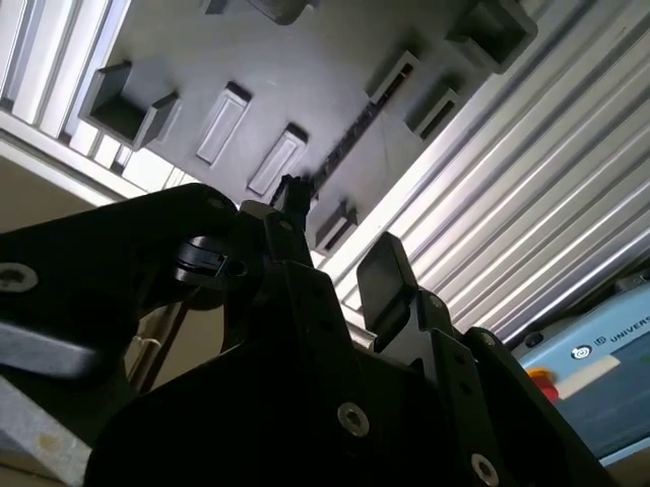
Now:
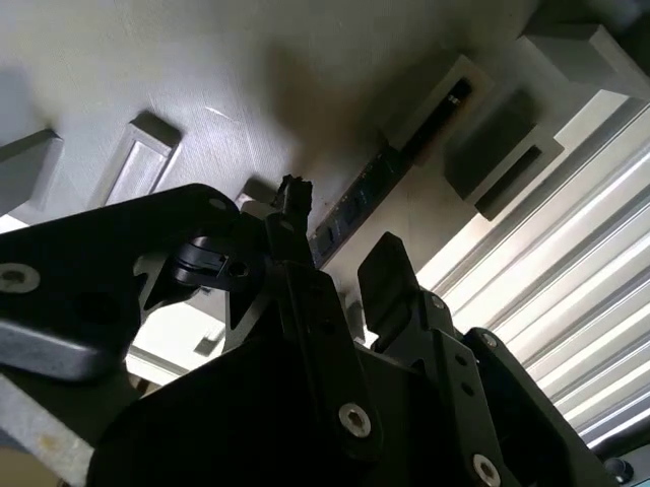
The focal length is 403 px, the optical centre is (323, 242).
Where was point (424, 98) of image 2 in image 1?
[388, 74]
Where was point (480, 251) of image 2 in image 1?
[432, 173]
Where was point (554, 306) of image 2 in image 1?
[483, 214]
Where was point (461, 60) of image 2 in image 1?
[406, 53]
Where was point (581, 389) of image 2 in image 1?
[509, 278]
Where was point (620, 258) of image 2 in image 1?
[522, 179]
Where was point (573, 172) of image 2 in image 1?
[485, 121]
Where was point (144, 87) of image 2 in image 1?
[233, 69]
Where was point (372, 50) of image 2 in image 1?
[360, 47]
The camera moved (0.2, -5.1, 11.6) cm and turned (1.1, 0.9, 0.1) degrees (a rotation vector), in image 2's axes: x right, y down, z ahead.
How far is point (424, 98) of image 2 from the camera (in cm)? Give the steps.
Match in image 1: (388, 74)
Lens distortion: small
Corrected for the turn = (388, 74) rotated by (-1.1, -0.9, -0.1) degrees = (381, 83)
Shift in x = 381 - 424 = -43 px
Pixels from centre = 381 - 323 = 58 px
Depth = (focal length · move right - pixels from centre · move ahead) / shift = (403 · 0.2 - 58 · 11.6) / (-43) = (80.6 - 672.8) / (-43) = -592.2 / (-43) = 13.8 cm
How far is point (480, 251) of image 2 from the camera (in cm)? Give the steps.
Match in image 1: (432, 173)
Lens distortion: small
Corrected for the turn = (432, 173) rotated by (-1.1, -0.9, -0.1) degrees = (425, 181)
Shift in y = 181 - 251 = -70 px
Pixels from centre = 181 - 242 = -61 px
Depth = (focal length · move down - pixels from centre · move ahead) / shift = (403 · (-5.1) - (-61) · 11.6) / (-70) = (-2055.3 - (-707.6)) / (-70) = -1347.7 / (-70) = 19.3 cm
